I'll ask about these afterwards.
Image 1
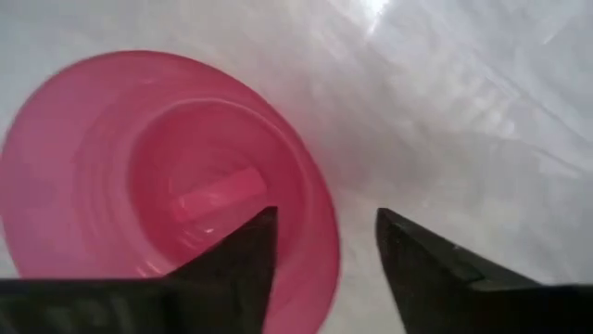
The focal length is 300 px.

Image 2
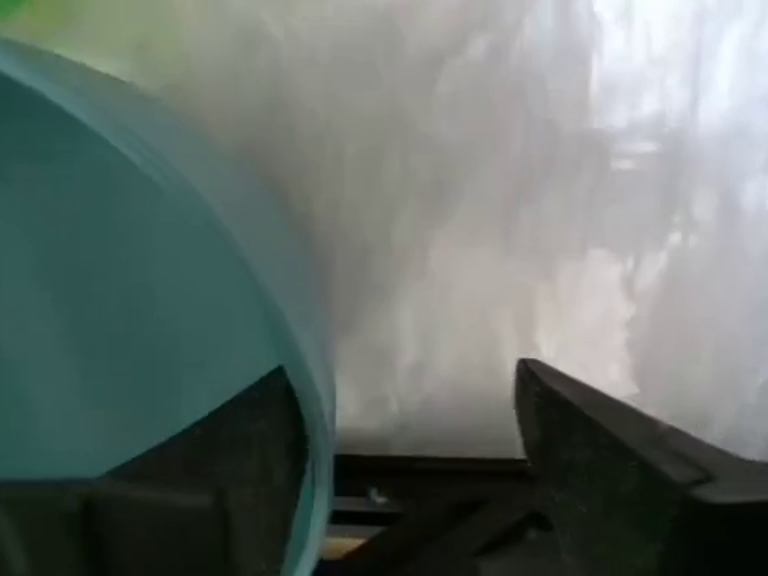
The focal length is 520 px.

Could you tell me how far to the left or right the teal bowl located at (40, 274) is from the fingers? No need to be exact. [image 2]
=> Measured left/right from the fingertips, the teal bowl located at (40, 274) sits 10 centimetres to the left.
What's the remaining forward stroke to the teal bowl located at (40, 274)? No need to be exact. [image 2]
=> Depth-wise, along the approach, the teal bowl located at (40, 274) lies in front of the fingers by 4 centimetres.
